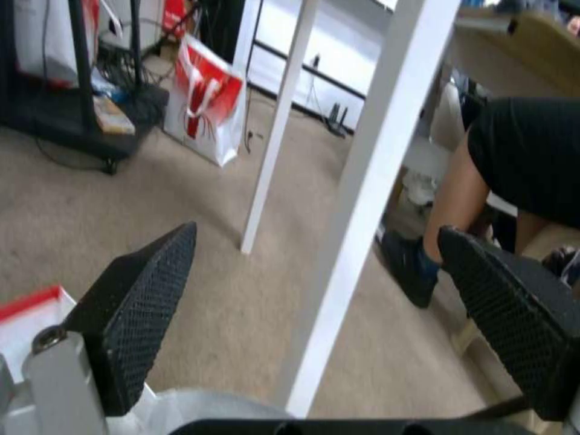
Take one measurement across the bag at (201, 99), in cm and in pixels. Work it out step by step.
Real span ≈ 30.5 cm
Edges: (170, 93), (244, 108)
Span in the image = √((244 − 170)² + (108 − 93)²) = 76 px
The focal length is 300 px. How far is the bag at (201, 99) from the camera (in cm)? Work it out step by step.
Distance from the camera = focal length × real span ÷ span in the image = 300 × 30.5 ÷ 76 = 120.4 cm
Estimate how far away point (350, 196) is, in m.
0.268
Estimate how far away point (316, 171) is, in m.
1.723
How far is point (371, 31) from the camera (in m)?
2.804
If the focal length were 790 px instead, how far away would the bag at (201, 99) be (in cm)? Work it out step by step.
Distance from the camera = focal length × real span ÷ span in the image = 790 × 30.5 ÷ 76 = 317.0 cm
